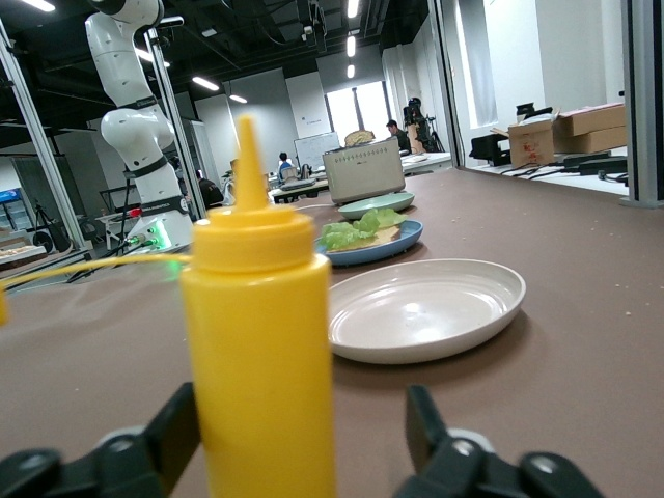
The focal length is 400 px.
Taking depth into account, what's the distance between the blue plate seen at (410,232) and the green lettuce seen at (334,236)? 12.9 cm
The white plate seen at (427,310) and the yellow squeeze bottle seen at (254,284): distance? 29.9 cm
